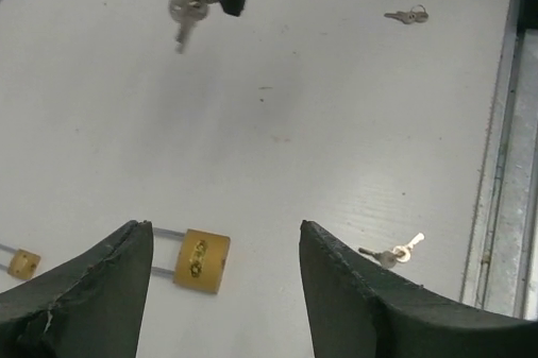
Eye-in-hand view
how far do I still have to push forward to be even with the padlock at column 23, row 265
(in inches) 5.4in
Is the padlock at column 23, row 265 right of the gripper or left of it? left
